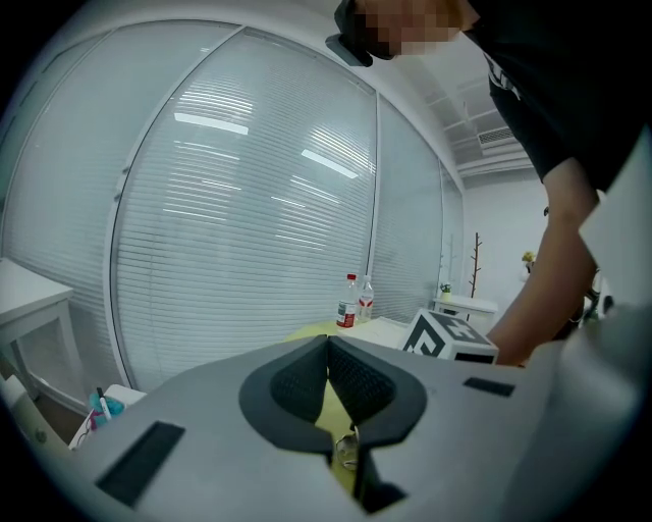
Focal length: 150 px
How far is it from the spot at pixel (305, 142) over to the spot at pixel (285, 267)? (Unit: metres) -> 0.600 metres
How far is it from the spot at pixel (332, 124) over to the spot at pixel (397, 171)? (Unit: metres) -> 0.601 metres
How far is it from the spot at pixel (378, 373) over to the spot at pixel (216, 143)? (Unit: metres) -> 0.779 metres
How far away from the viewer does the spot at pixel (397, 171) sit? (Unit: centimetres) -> 100.7 centimetres
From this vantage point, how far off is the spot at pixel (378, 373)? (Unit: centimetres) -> 6.3 centimetres
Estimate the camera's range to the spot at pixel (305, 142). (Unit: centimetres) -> 62.5 centimetres
